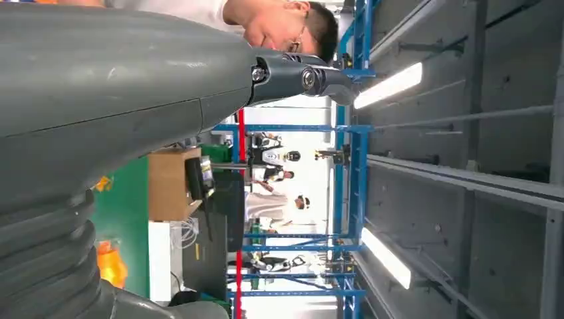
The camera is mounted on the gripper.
Question: Hey, which is nearer the camera, the surface at <102, 250> or the surface at <168, 202>?
Answer: The surface at <102, 250>

Question: Distance of the surface at <102, 250> relative to the surface at <168, 202>? No need to be exact.
Answer: 298 mm

